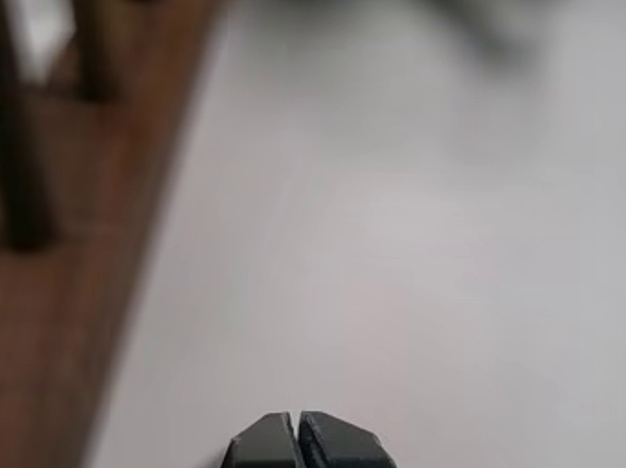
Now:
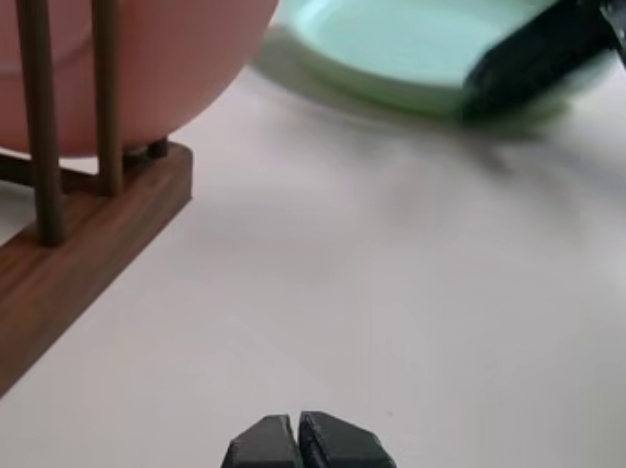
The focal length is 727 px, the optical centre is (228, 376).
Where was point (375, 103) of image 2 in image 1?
out of view
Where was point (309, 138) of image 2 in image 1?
out of view
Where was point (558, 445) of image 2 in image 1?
out of view
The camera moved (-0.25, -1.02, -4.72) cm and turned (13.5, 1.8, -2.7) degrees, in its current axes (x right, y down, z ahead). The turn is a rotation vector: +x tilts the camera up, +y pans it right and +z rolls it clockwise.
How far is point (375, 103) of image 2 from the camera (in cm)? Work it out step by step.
Match in image 1: out of view, so can't triangulate
Depth ≈ 38.1 cm
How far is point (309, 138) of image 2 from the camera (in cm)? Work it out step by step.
Match in image 1: out of view, so can't triangulate
Depth ≈ 33.8 cm
